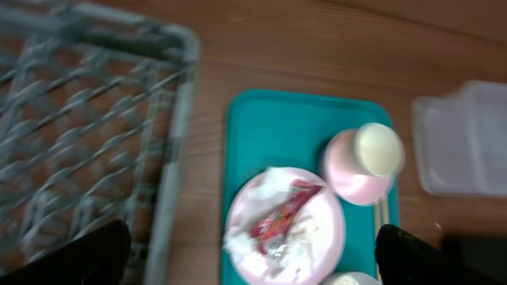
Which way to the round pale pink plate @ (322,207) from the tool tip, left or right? right
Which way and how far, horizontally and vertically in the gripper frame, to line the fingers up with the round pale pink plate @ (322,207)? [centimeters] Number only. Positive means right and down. [11.1, 20.2]
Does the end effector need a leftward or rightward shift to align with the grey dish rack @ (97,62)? left
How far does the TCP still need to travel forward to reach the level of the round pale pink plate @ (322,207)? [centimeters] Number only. 25.6
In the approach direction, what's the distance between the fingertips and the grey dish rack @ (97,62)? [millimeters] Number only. 301
